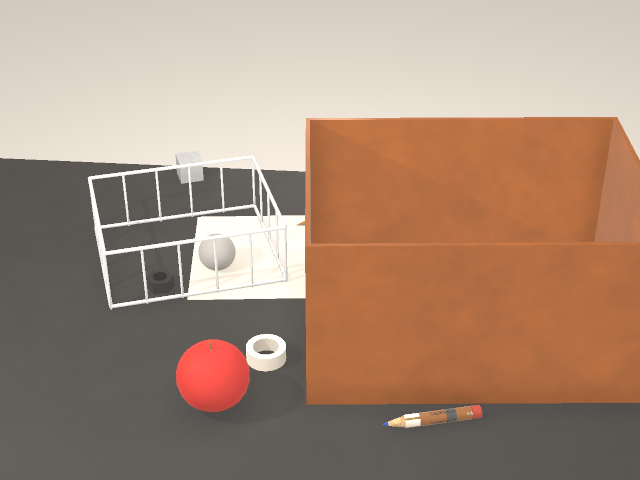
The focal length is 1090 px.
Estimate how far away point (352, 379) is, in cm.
125.2
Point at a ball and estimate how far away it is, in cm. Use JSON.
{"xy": [222, 253], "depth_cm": 147.2}
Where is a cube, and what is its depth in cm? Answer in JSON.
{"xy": [194, 171], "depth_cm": 170.0}
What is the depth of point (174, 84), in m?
3.482
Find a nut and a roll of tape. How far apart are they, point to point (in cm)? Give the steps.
Nut: pixel (160, 281), depth ≈ 145.2 cm
Roll of tape: pixel (267, 359), depth ≈ 131.4 cm
Difference across the image ≈ 17.3 cm
Depth difference = 145.2 - 131.4 = 13.8 cm
Straight-line distance = sqrt(difference across the image^2 + depth difference^2) = sqrt(17.3^2 + 13.8^2) = 22.1 cm
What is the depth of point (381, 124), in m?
1.404
